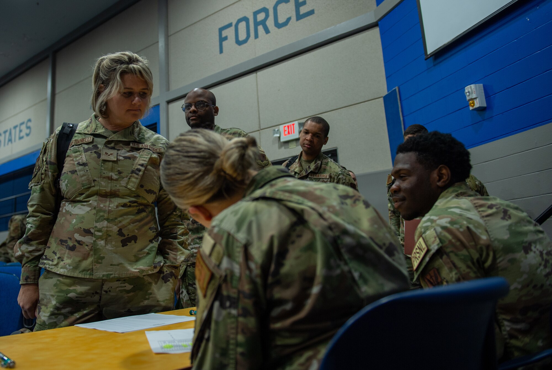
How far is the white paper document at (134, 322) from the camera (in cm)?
124.1
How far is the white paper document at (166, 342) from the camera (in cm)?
96.9
